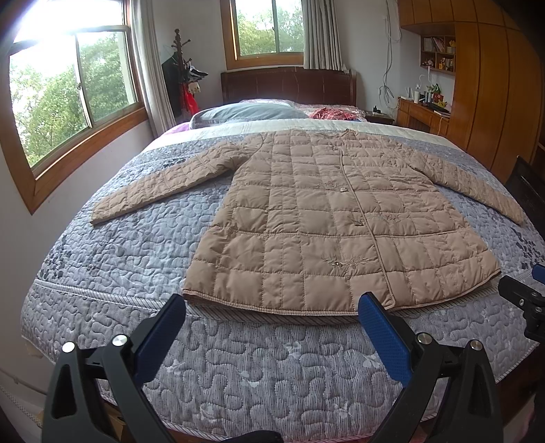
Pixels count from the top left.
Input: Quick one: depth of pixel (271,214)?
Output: 354 mm
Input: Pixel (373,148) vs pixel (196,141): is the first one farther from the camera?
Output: Nope
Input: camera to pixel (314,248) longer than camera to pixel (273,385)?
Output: Yep
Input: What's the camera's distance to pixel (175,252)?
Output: 307 mm
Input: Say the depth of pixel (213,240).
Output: 315 mm
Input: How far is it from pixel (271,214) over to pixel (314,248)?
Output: 100 mm
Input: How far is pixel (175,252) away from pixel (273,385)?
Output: 237 mm
